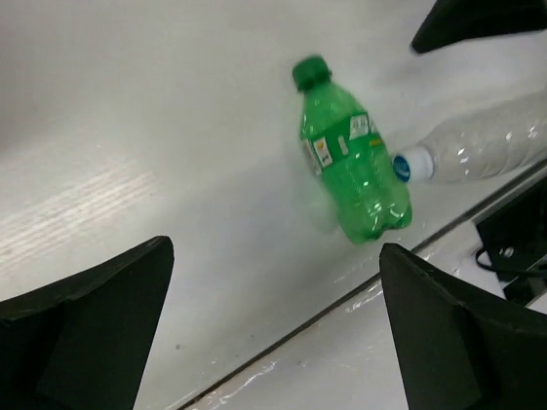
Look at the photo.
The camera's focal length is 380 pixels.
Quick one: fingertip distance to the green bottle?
6.4 inches
